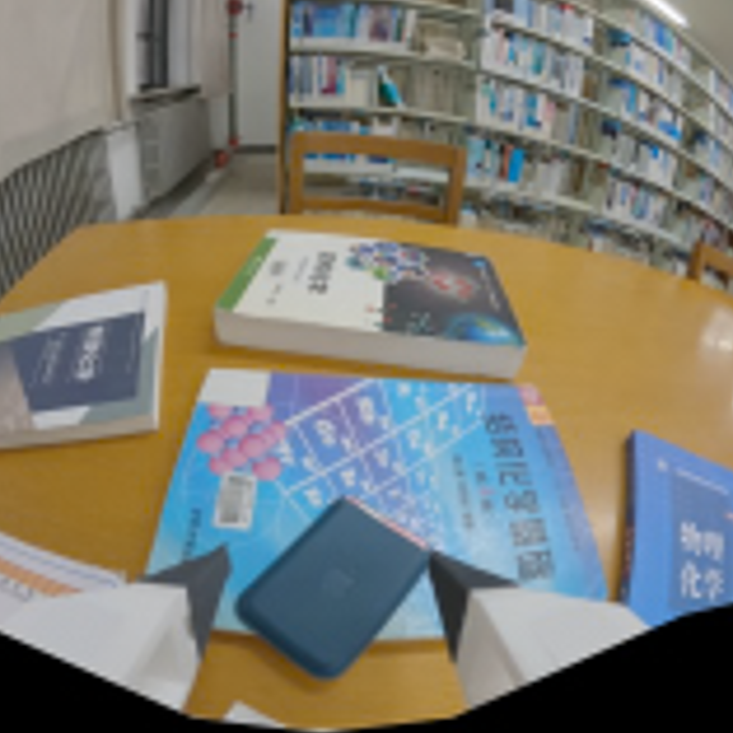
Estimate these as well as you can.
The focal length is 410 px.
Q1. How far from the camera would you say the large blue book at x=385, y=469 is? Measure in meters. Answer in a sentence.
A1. The distance from the camera to the large blue book at x=385, y=469 is 0.243 m.

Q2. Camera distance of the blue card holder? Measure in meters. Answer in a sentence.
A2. The distance from the camera to the blue card holder is 0.177 m.

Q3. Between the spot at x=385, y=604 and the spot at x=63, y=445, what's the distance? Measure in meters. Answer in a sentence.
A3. The spot at x=385, y=604 and the spot at x=63, y=445 are 0.242 m apart.

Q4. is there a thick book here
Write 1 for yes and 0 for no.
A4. 1

